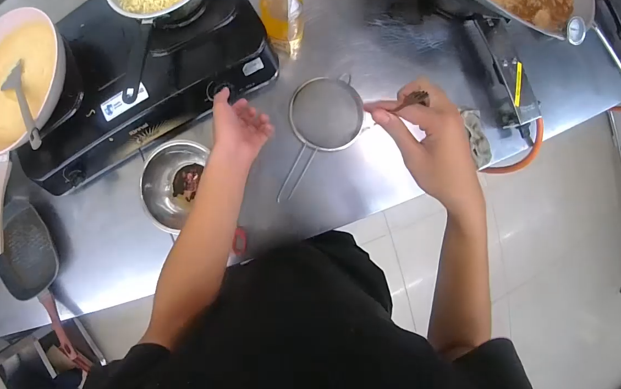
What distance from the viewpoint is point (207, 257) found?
427 mm

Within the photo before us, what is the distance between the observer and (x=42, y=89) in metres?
0.468

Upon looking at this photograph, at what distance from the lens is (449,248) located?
0.369m

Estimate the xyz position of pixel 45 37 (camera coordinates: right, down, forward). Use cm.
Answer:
(-48.5, -32.3, 45.1)

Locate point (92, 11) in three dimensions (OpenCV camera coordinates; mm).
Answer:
(-433, -408, 532)

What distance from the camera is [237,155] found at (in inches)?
18.40

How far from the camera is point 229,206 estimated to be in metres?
0.453

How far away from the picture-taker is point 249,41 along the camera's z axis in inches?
22.50

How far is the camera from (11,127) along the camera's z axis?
467mm

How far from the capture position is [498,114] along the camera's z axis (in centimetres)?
72.6

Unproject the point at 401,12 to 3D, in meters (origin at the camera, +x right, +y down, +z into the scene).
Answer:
(0.237, -0.423, 0.702)

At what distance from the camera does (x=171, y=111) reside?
723 millimetres
